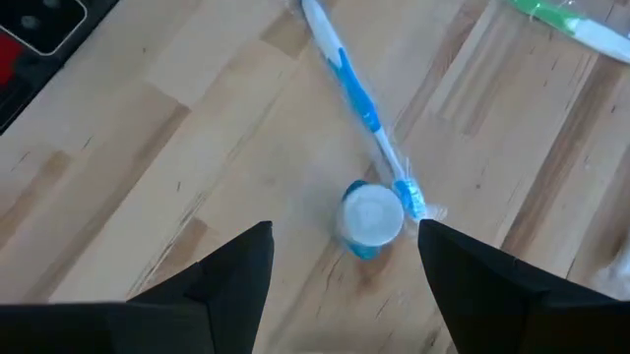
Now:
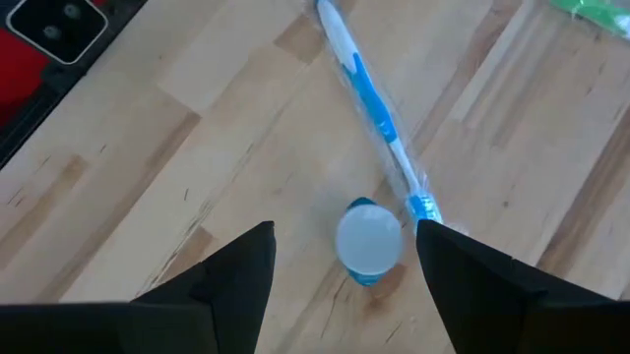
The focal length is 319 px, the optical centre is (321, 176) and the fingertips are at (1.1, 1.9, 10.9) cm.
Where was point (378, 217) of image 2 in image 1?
[382, 197]
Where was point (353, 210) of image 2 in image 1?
[355, 192]
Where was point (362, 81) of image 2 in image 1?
[348, 74]
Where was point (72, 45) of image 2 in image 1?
[50, 36]
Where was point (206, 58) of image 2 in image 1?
[192, 51]
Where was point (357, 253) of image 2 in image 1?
[363, 228]
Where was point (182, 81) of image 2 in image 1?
[169, 74]
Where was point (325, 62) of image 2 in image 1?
[311, 56]
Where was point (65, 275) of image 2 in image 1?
[53, 273]
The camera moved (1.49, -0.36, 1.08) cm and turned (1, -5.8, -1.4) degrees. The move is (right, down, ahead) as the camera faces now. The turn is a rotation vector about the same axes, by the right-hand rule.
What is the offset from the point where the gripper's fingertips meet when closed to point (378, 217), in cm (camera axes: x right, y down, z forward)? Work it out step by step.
Match in image 1: (382, 197)
Lens distortion: small
Corrected for the turn = (382, 197) rotated by (-1, 5.8, 1.4) degrees = (416, 205)
Shift in x = 416 - 378 = 38 px
Pixels from centre = 416 - 321 = 95 px
Depth = (focal length * move right - pixels from centre * move ahead) / shift = (319 * 1.49 - 95 * 1.08) / 38 = (475.31 - 102.6) / 38 = 372.71 / 38 = 9.8 cm
Right of the camera = (x - centre x) * depth / focal length = (378 - 321) * 9.8 / 319 = 1.8 cm
Down from the camera = (y - centre y) * depth / focal length = (217 - 176) * 9.8 / 319 = 1.3 cm
From the fingertips = (right, down, depth) - fingertips = (1.8, 1.3, 9.8) - (1.1, 1.9, 10.9) = (0.7, -0.6, -1.1) cm
Between the fingers? yes
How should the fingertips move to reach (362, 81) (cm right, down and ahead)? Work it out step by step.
Match in image 1: (348, 74)
Lens distortion: small
Corrected for the turn = (348, 74) rotated by (-1, 5.8, 1.4) degrees = (383, 80)
Shift in x = 383 - 362 = 21 px
Pixels from centre = 383 - 321 = 62 px
Depth = (focal length * move right - pixels from centre * move ahead) / shift = (319 * 1.49 - 62 * 1.08) / 21 = (475.31 - 66.96) / 21 = 408.35 / 21 = 19.4 cm
Right of the camera = (x - centre x) * depth / focal length = (362 - 321) * 19.4 / 319 = 2.5 cm
Down from the camera = (y - centre y) * depth / focal length = (81 - 176) * 19.4 / 319 = -5.8 cm
From the fingertips = (right, down, depth) - fingertips = (2.5, -5.8, 19.4) - (1.1, 1.9, 10.9) = (1.4, -7.7, 8.5) cm
Between the fingers? no
